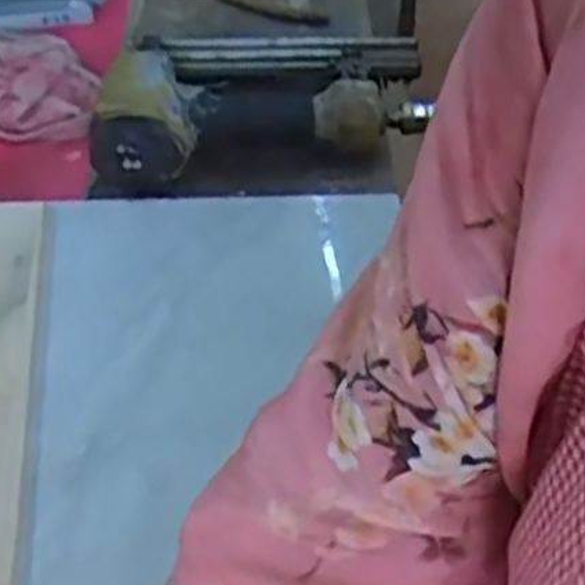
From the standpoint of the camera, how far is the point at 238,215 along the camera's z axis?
0.634m

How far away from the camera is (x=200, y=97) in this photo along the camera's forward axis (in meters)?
0.666

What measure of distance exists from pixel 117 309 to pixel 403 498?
306mm

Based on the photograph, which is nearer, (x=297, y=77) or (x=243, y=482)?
(x=243, y=482)

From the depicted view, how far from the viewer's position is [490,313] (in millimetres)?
270

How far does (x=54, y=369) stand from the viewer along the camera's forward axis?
0.549 m

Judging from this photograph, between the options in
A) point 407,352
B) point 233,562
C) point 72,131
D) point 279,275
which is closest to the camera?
point 407,352

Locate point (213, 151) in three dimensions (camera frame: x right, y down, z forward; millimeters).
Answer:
(-54, -96, 662)

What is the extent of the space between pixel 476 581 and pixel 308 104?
420 millimetres

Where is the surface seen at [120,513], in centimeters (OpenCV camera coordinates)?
(-8.7, 11.2, 49.7)

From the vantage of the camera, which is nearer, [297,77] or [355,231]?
[355,231]

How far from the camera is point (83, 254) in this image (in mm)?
605

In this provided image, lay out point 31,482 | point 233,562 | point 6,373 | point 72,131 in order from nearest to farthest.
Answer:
point 233,562 → point 31,482 → point 6,373 → point 72,131

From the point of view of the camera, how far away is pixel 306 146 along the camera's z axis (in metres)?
0.674

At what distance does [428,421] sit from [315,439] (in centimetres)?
5.0

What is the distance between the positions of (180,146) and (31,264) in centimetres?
12.7

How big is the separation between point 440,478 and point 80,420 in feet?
0.901

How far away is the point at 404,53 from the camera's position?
2.388 ft

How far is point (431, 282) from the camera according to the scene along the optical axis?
0.277 m

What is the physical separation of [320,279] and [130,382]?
134 millimetres

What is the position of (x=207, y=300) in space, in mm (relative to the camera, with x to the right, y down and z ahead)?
(-51, 5, 586)

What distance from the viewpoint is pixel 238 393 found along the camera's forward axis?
55.1 cm

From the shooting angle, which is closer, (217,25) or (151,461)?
(151,461)
